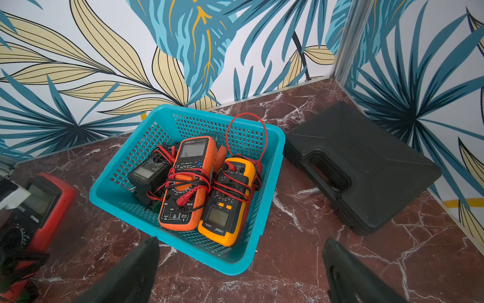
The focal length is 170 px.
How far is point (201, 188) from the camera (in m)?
0.31
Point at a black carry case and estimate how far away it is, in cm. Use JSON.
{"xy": [367, 168], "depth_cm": 32.8}
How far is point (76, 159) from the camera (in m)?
0.55
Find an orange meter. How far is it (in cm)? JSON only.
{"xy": [188, 183], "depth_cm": 31.4}
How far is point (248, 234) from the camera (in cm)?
30.9
